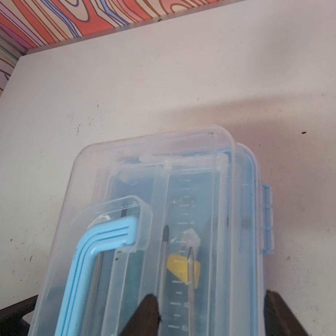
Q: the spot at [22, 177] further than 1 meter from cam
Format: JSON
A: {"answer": false}
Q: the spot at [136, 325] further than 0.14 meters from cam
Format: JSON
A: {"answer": false}
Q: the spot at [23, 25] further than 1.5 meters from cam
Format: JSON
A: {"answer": false}
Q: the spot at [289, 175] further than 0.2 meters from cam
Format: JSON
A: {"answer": true}
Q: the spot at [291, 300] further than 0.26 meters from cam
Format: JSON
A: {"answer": false}
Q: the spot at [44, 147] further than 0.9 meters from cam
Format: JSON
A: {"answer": false}
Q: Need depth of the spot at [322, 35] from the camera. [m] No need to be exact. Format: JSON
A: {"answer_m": 0.28}
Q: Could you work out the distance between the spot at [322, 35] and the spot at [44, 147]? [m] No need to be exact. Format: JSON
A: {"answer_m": 0.48}
